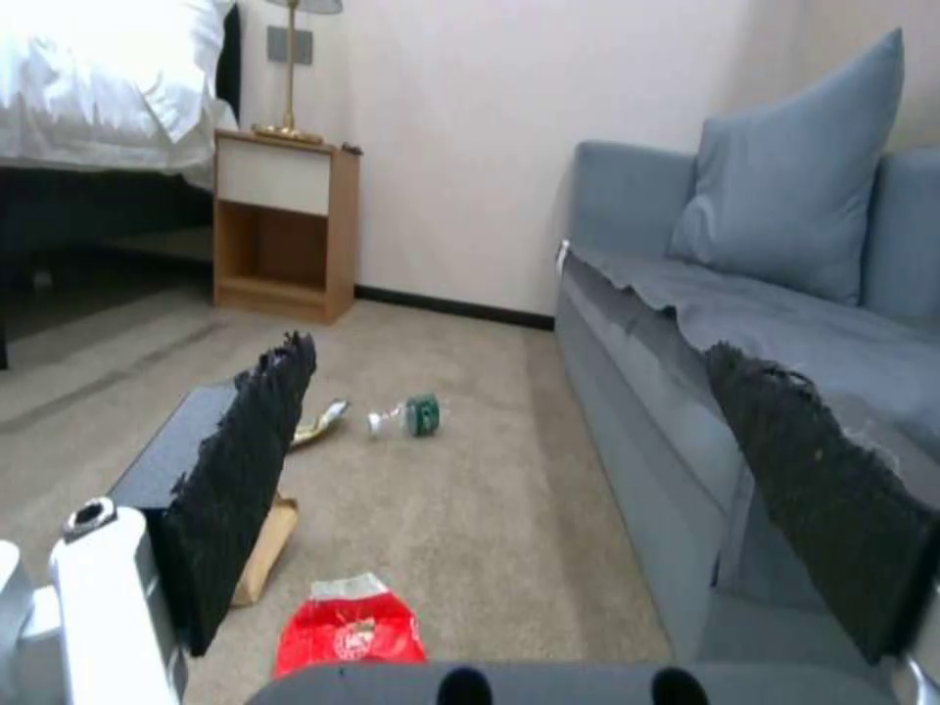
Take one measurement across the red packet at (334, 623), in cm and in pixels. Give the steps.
True size ~ 14.4 cm
Opposite edges: (283, 630), (413, 614)
Size in the image = sqrt((413 - 283)**2 + (630 - 614)**2) = 131 px
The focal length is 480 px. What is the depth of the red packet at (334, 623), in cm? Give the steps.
Distance from the camera = focal length * true size / size in the image = 480 * 14.4 / 131 = 52.8 cm
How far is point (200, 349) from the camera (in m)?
1.276
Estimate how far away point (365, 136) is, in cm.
190.0
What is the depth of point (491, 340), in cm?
175.4
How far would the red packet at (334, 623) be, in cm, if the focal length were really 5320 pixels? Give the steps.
Distance from the camera = focal length * true size / size in the image = 5320 * 14.4 / 131 = 584.8 cm
